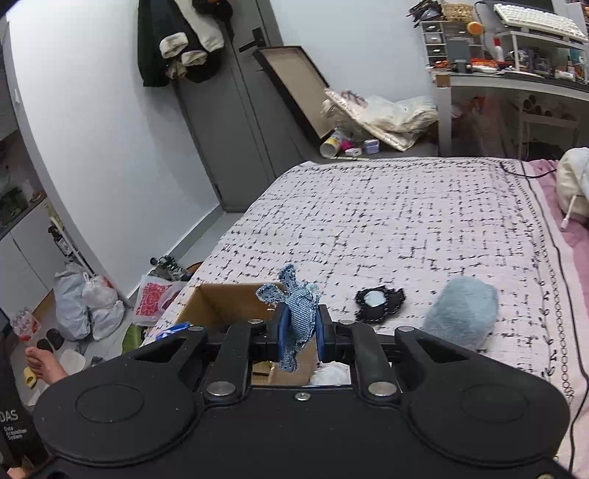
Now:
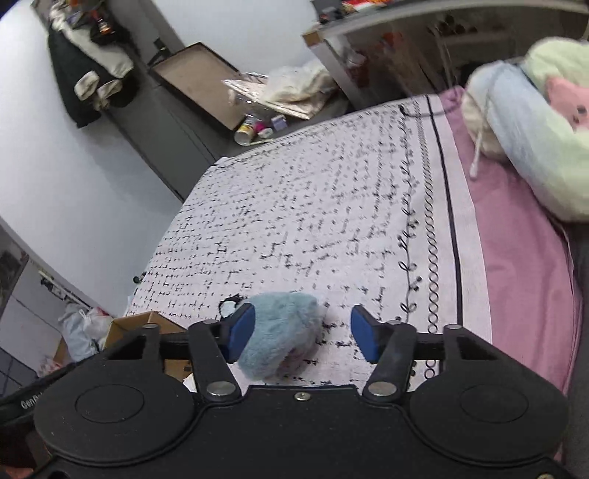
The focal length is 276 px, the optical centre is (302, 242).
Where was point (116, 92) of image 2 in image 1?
[198, 64]
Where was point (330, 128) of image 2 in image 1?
[439, 163]
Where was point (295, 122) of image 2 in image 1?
[388, 150]
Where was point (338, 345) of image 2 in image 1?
[503, 336]
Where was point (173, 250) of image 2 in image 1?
[261, 232]
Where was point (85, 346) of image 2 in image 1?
[77, 312]
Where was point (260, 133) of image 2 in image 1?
[347, 151]
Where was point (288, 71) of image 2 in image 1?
[386, 102]
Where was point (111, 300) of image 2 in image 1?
[122, 273]
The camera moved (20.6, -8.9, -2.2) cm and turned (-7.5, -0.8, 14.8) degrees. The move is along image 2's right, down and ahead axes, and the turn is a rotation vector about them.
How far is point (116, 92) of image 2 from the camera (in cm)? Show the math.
Same point in image 1: (198, 64)
Lens distortion: too large to triangulate
Depth by eye ~ 94.6 cm
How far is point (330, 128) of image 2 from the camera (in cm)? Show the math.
Same point in image 1: (439, 163)
Lens distortion: too large to triangulate
Depth by eye ~ 56.5 cm
